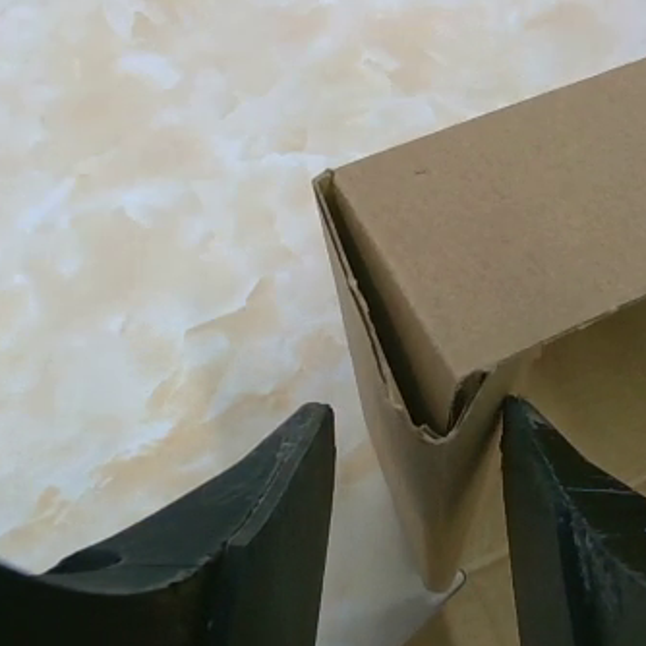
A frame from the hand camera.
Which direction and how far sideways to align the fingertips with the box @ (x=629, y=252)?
3.3 centimetres right

